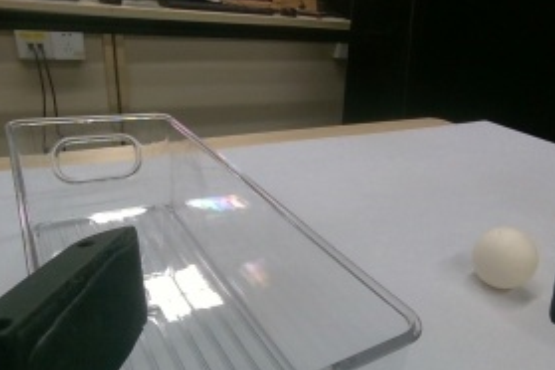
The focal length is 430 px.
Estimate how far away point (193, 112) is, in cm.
160.7
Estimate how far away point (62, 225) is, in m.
0.299
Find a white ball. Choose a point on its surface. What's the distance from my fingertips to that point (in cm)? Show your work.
Where the fingertips would meet: at (341, 243), depth ≈ 11.4 cm
White ball: at (504, 257), depth ≈ 26.5 cm
Forward = object depth - fingertip depth = 26.5 - 11.4 = 15.1 cm
Right of the fingertips ≈ 11.3 cm
Down from the fingertips ≈ 1.8 cm
Distance = √(forward² + right² + down²) = √(15.1² + 11.3² + 1.8²) = 18.9 cm
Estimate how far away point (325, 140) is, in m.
0.531
